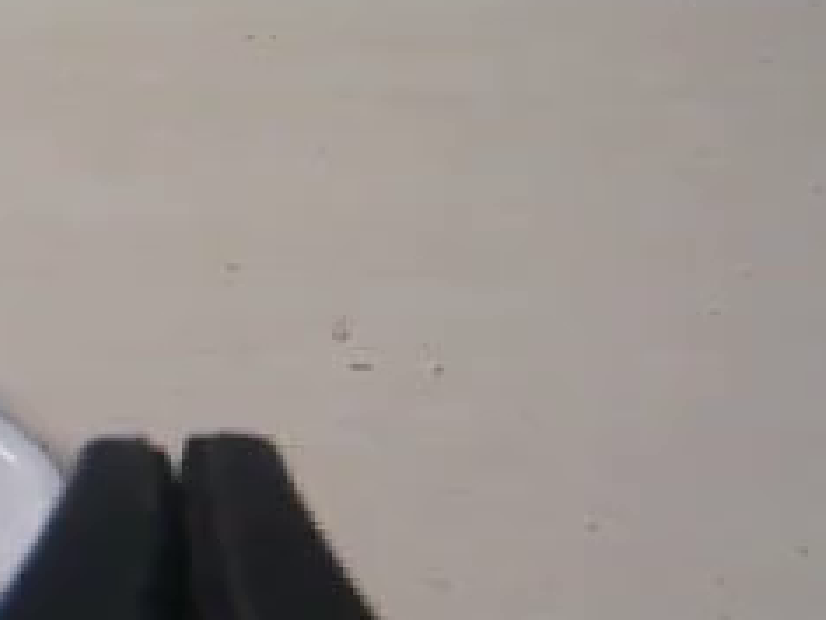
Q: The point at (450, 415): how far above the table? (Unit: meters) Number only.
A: 0.000
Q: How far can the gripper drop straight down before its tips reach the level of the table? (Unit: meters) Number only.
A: 0.180
